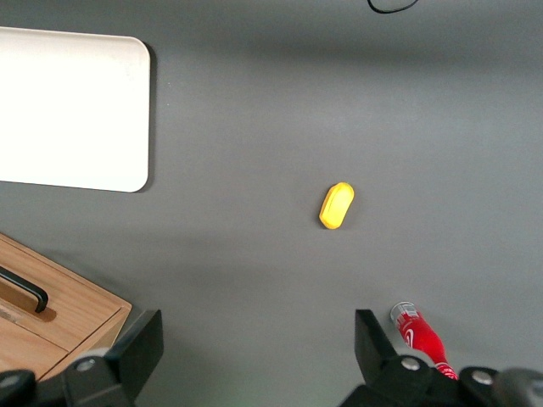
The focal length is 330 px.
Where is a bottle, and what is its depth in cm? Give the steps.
Pixel: (419, 335)
Edges: (417, 349), (436, 334)
Apparent size = √((436 − 417)² + (349 − 334)²) = 24 px
Physical size ≈ 3.9 cm
Distance = focal length × physical size ÷ apparent size = 330 × 3.9 ÷ 24 = 53.6 cm
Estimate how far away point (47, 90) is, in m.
0.559
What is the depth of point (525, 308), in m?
0.612
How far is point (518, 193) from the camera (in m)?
0.575
